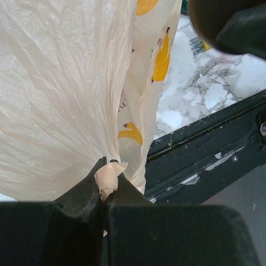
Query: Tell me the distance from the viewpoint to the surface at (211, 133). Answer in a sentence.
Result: The image puts the surface at (211, 133) at a depth of 43.1 centimeters.
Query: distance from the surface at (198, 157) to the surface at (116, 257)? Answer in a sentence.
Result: The 3D distance between the surface at (198, 157) and the surface at (116, 257) comes to 41.2 centimeters.
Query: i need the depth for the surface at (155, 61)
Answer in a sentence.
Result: Along the camera's viewing axis, the surface at (155, 61) is 24.0 centimeters out.
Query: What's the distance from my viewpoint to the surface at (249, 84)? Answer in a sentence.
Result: Relative to the camera, the surface at (249, 84) sits at a depth of 46.4 centimeters.
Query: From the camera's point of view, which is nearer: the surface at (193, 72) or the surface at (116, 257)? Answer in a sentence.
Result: Measured from the camera, the closer of the surface at (193, 72) and the surface at (116, 257) is the surface at (116, 257).
